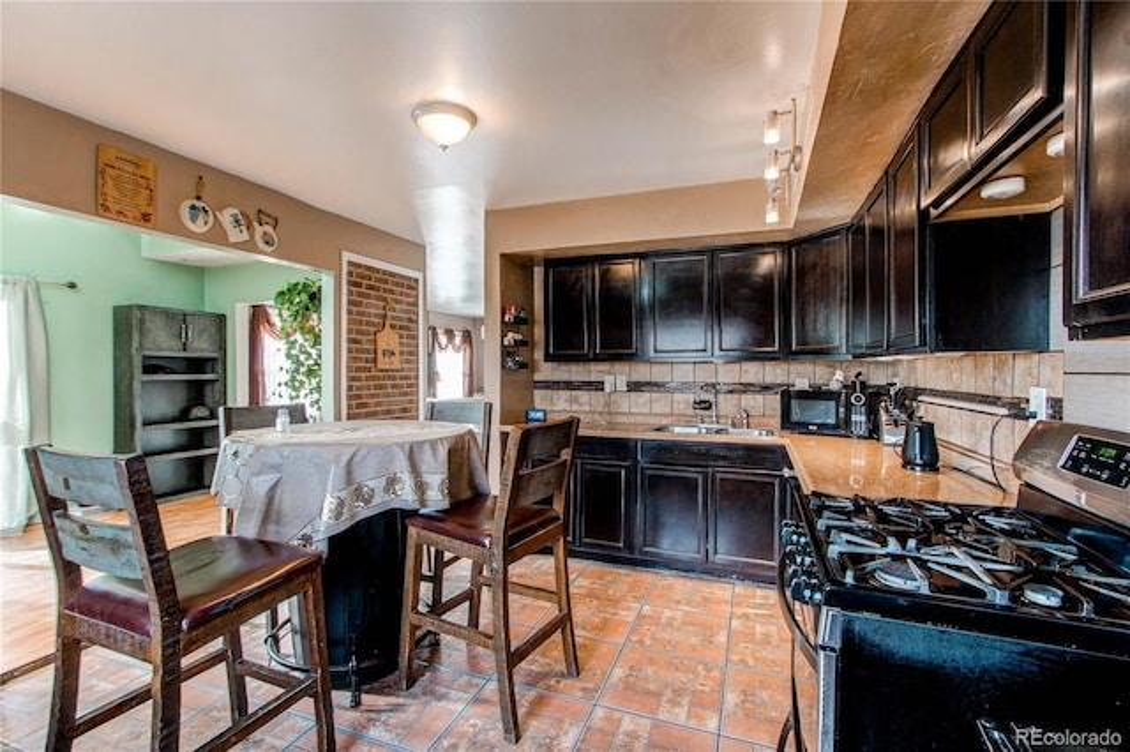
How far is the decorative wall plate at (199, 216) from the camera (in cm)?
294.5
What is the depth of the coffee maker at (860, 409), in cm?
290.4
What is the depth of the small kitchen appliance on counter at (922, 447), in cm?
200.2
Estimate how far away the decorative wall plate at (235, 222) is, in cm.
315.4
